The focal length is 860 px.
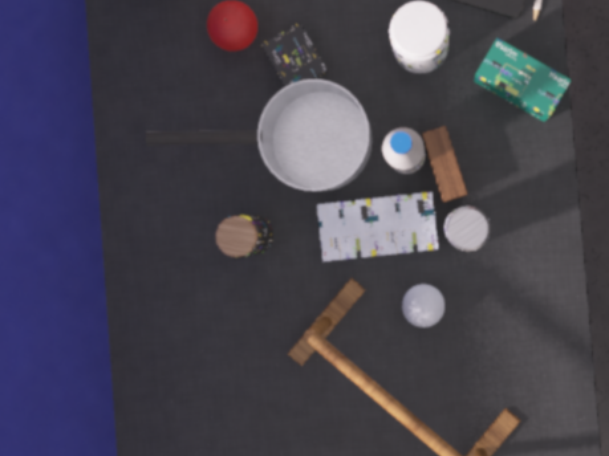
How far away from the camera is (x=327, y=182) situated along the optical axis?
139.5 centimetres

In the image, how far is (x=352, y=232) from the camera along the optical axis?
1359 mm

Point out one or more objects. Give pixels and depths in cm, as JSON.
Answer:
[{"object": "ball", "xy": [423, 305], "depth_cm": 131.2}, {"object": "bottle", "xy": [404, 150], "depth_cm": 115.0}, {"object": "block", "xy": [445, 163], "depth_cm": 131.1}, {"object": "jar", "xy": [419, 36], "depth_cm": 123.7}]

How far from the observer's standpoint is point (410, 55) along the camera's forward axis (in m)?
1.245

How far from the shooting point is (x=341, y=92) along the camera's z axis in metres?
1.339

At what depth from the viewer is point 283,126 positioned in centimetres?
140.5

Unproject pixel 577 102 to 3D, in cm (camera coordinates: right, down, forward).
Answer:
(65.2, -30.0, 198.8)

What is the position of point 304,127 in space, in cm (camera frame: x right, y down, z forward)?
(0.0, -16.3, 140.0)

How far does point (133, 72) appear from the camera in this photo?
56.95 inches

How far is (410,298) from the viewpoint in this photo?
1.324 m

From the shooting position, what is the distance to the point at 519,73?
127.5 centimetres

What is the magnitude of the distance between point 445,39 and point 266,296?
0.504 meters

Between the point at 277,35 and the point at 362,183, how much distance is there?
0.275 metres

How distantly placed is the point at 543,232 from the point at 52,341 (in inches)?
29.68

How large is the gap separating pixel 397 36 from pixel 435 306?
415 mm
